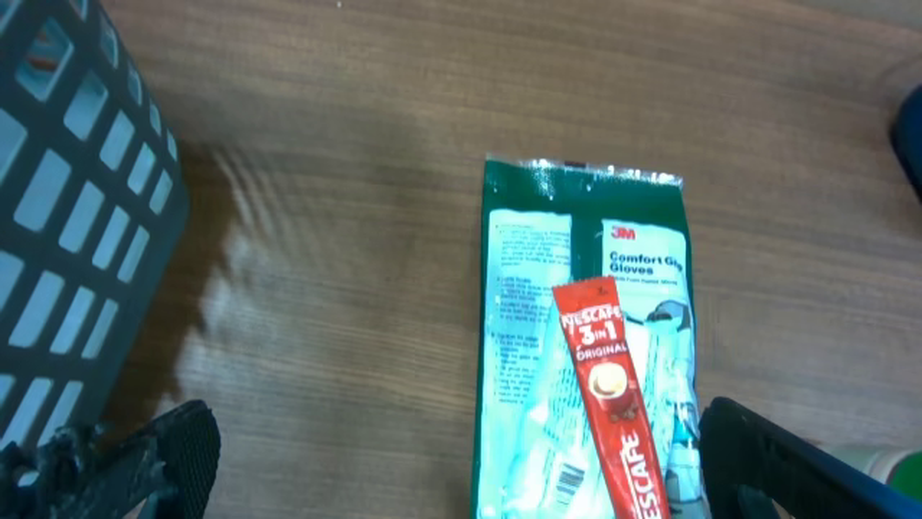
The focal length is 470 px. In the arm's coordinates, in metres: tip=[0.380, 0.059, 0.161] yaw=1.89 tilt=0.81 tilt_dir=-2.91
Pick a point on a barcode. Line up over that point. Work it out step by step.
Barcode: at (571, 475)
Where the gripper would land: (430, 429)
Offset right in the image: about 0.066 m
Offset up in the image: about -0.020 m
Image right, in the arm's axes = (cos(yaw), sin(yaw)) = (cos(1.89), sin(1.89)) = (-0.314, 0.949)
Image up, in the arm's axes = (-sin(yaw), cos(yaw)) = (-0.949, -0.314)
Move = offset right * image right + offset up * image up = 0.066 * (-0.314, 0.949) + (-0.020) * (-0.949, -0.314) = (-0.002, 0.069) m
Goal = tip + move = (0.380, 0.059) + (-0.002, 0.069) = (0.378, 0.128) m
Distance to move = sqrt((-0.002)^2 + 0.069^2) = 0.069 m
Lined up to begin with (within 0.02 m)? 0.069 >= 0.02, so no
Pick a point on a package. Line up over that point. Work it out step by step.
Package: at (584, 222)
Where the gripper would land: (430, 429)
Offset right in the image: about 0.091 m
Offset up in the image: about 0.123 m
Image right, in the arm's axes = (cos(yaw), sin(yaw)) = (cos(1.89), sin(1.89)) = (-0.314, 0.949)
Image up, in the arm's axes = (-sin(yaw), cos(yaw)) = (-0.949, -0.314)
Move = offset right * image right + offset up * image up = 0.091 * (-0.314, 0.949) + 0.123 * (-0.949, -0.314) = (-0.145, 0.048) m
Goal = tip + move = (0.380, 0.059) + (-0.145, 0.048) = (0.235, 0.107) m
Distance to move = sqrt((-0.145)^2 + 0.048^2) = 0.153 m
Lined up to begin with (within 0.02 m)? 0.153 >= 0.02, so no
